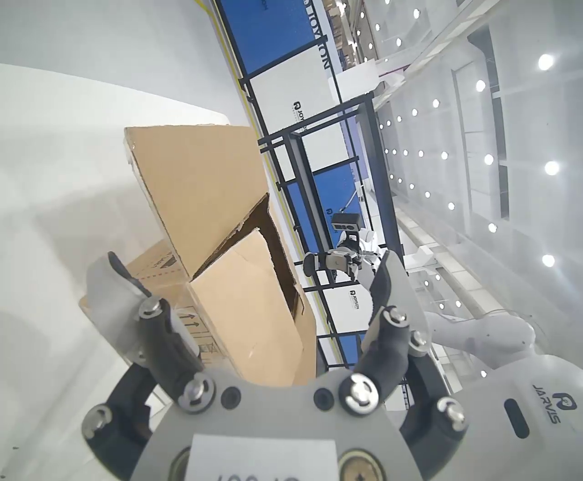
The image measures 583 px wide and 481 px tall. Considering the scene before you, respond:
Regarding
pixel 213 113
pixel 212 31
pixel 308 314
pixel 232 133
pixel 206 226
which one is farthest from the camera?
pixel 212 31

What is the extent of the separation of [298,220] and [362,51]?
401.9 centimetres

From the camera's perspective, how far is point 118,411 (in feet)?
0.223

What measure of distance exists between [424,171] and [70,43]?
252.59 inches

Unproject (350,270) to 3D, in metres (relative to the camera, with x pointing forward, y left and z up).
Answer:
(0.510, -0.169, -0.061)

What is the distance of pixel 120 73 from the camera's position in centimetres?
111.5

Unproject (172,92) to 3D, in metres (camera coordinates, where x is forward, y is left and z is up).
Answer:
(1.507, 0.761, 1.091)

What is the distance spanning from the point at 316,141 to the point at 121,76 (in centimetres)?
224.0

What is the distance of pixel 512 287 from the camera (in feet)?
12.434

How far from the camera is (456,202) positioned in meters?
4.672

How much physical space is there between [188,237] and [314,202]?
3.284ft

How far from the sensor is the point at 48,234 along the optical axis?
0.220m

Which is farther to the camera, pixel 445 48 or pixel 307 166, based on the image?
pixel 445 48

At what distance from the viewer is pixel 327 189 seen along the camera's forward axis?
306.1 cm

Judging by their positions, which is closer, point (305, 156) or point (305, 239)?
point (305, 156)

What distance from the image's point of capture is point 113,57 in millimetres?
1081

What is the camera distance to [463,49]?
3.430m

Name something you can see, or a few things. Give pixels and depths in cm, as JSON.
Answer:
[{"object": "box", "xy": [237, 290], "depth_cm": 24.2}]
